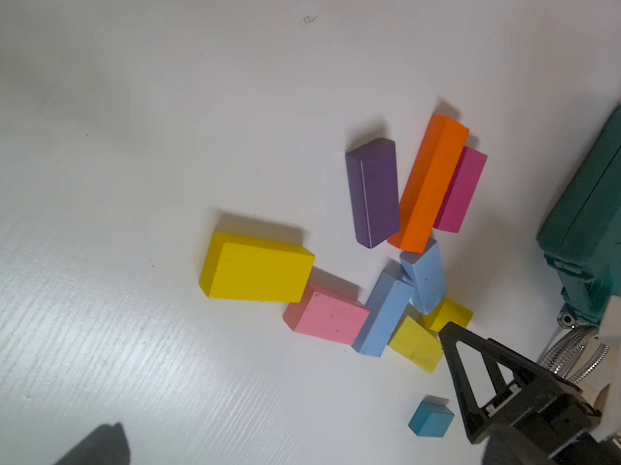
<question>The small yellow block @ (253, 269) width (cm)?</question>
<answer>about 3.2 cm</answer>
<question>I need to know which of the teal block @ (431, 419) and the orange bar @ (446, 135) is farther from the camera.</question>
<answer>the teal block</answer>
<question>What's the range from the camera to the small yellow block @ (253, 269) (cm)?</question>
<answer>about 19.6 cm</answer>
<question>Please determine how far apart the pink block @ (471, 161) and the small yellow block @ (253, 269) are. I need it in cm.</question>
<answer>about 18.0 cm</answer>
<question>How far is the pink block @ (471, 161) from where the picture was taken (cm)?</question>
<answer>about 27.1 cm</answer>
